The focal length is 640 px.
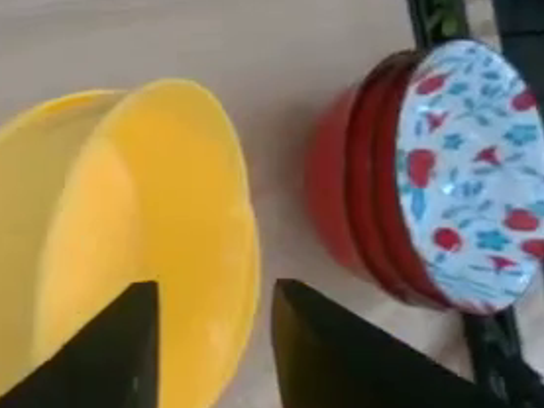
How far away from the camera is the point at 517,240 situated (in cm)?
32.7

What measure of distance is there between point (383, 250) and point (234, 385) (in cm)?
9.2

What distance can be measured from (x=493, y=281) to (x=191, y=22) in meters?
0.18

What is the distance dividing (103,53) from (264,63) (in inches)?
3.50

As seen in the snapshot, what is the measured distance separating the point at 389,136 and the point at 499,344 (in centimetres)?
53.1

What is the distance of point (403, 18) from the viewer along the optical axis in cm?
39.4

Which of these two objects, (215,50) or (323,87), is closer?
(215,50)

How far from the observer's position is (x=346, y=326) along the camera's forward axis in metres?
0.09

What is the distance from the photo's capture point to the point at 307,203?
0.32 m

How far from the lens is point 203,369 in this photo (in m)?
0.22

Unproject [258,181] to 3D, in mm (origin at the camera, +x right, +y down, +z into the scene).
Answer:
(-8, -11, 306)

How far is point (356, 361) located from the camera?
0.252 feet

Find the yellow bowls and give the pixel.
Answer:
(101, 254)

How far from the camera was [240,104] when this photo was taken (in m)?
0.30

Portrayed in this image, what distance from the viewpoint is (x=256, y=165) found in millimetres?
306

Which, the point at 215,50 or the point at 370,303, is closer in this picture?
the point at 215,50

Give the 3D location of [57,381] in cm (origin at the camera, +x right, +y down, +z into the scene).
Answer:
(-2.3, 1.9, 6.6)

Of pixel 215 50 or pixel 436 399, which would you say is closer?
pixel 436 399
